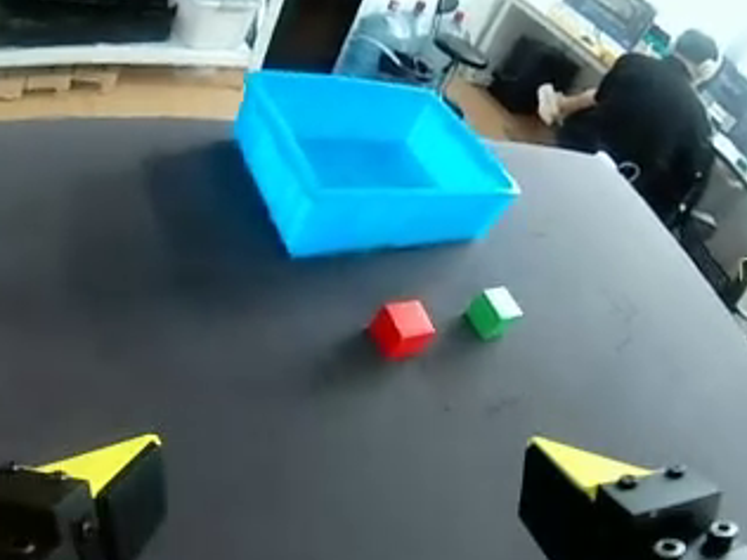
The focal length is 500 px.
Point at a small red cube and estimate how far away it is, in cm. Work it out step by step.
Location: (400, 329)
Edge pixels: (389, 303), (414, 354)
Size in pixels = √((414 - 389)² + (354 - 303)²) = 57 px
Actual size ≈ 4.1 cm
Distance from the camera = focal length × actual size / size in pixels = 500 × 4.1 / 57 = 36.0 cm
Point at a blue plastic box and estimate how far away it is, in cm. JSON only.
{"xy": [362, 164], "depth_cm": 49.8}
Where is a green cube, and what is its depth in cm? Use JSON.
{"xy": [495, 310], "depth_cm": 38.6}
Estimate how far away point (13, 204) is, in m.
0.312
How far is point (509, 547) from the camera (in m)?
0.276
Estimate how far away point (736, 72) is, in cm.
198.3
